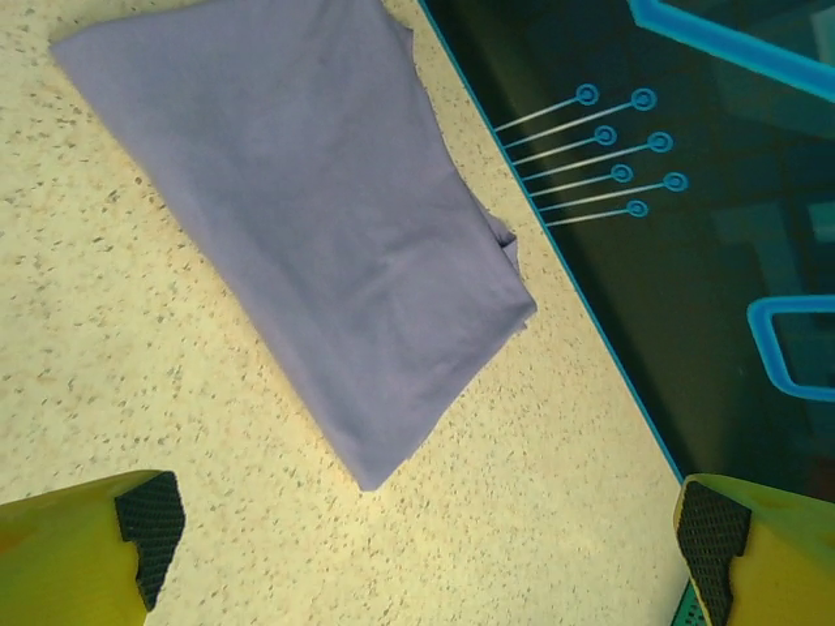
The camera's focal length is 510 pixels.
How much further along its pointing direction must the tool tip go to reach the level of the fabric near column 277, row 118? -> 26 centimeters
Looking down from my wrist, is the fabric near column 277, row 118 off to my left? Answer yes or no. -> yes
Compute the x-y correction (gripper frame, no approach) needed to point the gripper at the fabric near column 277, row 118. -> left by 9 centimeters / up by 4 centimeters
